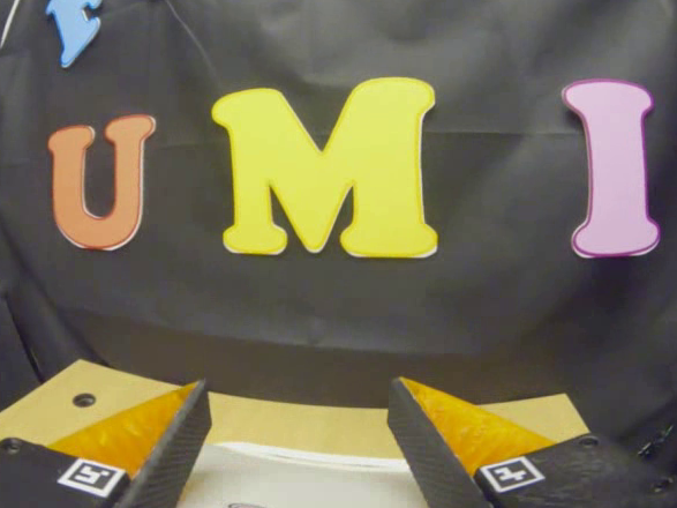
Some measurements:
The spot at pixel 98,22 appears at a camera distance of 517 millimetres.
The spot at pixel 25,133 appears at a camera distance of 595 millimetres.
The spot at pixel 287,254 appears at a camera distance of 578 millimetres.
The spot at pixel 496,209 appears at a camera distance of 495 millimetres.
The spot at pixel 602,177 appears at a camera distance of 429 millimetres.
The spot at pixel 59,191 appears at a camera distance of 626 millimetres.
